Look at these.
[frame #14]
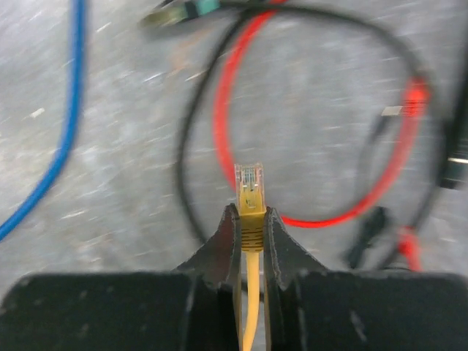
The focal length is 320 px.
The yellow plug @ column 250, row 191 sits 132 millimetres from the camera.
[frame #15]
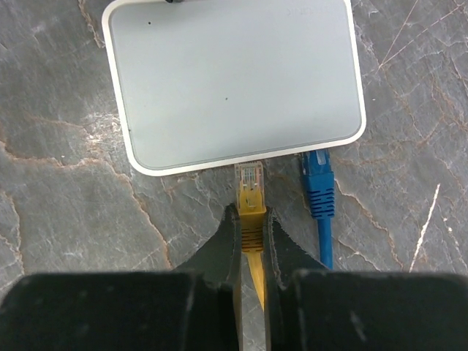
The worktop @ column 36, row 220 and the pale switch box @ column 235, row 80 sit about 105 millimetres from each other.
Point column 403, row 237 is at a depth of 169 millimetres.
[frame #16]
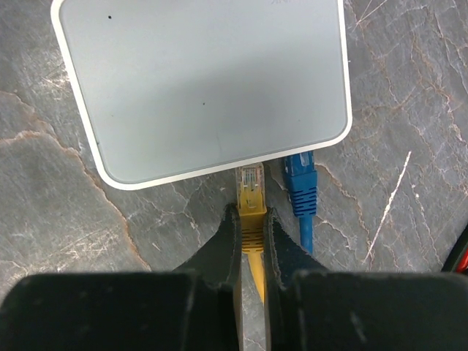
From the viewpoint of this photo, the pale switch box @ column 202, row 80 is 112 millimetres away.
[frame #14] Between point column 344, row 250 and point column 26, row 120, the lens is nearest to point column 26, row 120.
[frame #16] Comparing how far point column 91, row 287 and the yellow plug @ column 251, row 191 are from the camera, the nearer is point column 91, row 287.
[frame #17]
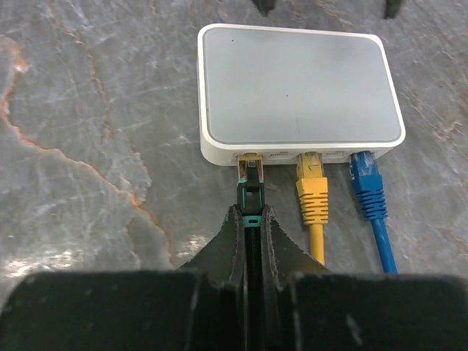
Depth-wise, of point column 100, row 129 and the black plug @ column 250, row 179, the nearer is the black plug @ column 250, row 179.
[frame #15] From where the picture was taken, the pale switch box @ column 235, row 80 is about 129 millimetres away.
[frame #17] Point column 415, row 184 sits 171 millimetres from the camera.
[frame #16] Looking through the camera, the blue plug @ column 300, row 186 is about 144 millimetres away.
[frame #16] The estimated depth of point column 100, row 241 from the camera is 145 millimetres.
